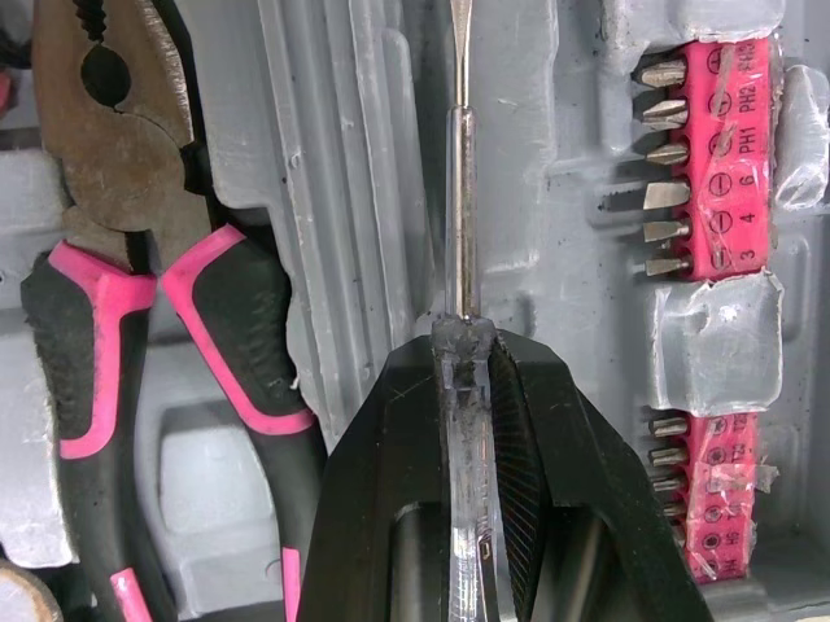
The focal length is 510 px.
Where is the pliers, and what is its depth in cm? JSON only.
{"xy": [110, 84], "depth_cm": 9.1}
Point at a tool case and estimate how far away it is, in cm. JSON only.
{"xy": [324, 93], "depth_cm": 9.4}
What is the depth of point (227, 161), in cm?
9.6
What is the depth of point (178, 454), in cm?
11.2
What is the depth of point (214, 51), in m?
0.091
